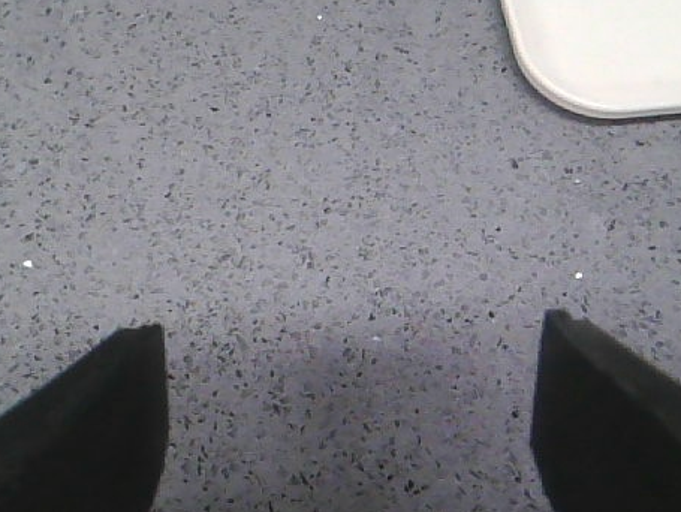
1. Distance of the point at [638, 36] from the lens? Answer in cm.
29.4 cm or so.
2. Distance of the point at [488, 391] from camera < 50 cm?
yes
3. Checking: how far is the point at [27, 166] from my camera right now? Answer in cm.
The depth is 26.5 cm.
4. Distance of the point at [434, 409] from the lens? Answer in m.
The depth is 0.237 m.
